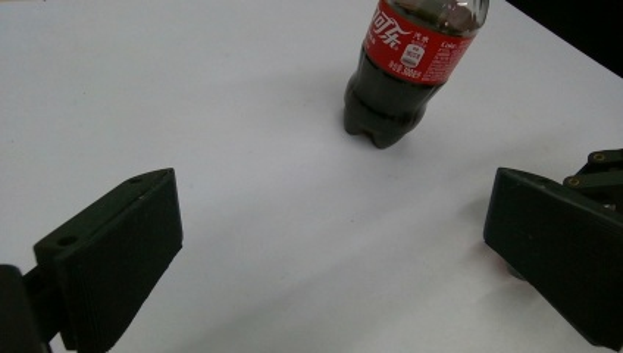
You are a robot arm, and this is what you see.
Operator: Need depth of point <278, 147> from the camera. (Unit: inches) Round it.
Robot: ~9 in
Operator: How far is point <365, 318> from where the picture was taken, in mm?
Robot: ~172 mm
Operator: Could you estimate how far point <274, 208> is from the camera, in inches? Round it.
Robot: ~8 in
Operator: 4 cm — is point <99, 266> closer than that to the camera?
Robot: no
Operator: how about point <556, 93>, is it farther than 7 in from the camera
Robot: yes
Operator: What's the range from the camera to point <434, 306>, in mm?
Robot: ~184 mm
